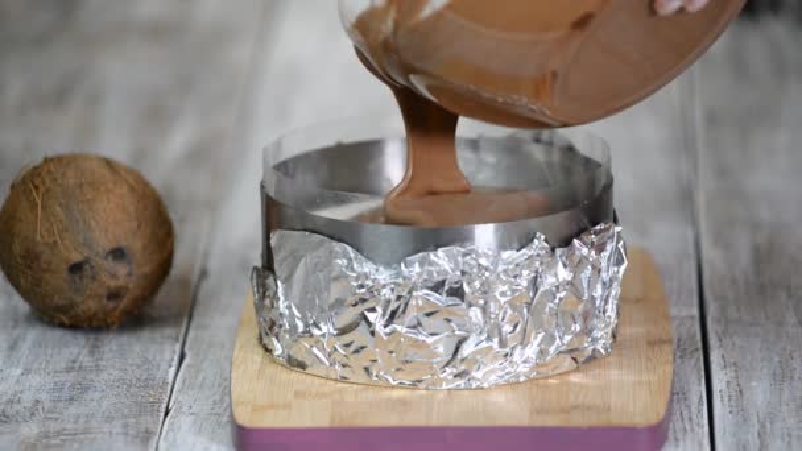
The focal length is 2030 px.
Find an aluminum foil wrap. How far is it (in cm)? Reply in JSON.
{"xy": [439, 311], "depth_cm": 103.3}
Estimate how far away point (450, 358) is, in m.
1.040
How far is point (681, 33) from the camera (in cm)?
99.9
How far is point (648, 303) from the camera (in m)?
1.162
